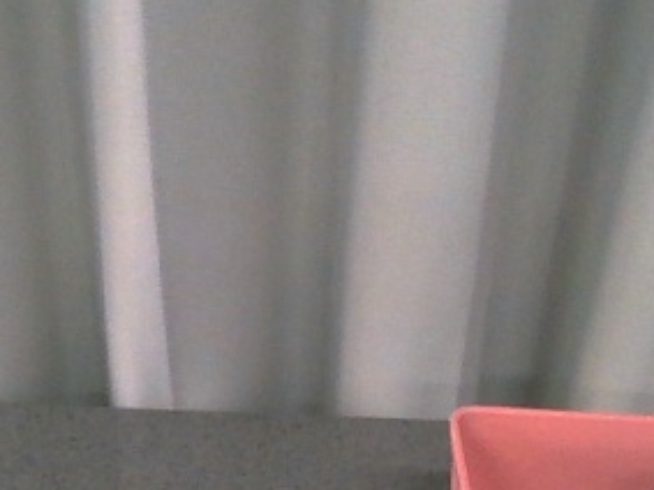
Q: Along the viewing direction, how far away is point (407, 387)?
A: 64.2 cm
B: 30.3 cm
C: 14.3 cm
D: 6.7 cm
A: A
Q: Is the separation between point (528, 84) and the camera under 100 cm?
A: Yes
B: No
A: A
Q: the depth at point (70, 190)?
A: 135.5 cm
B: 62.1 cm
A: B
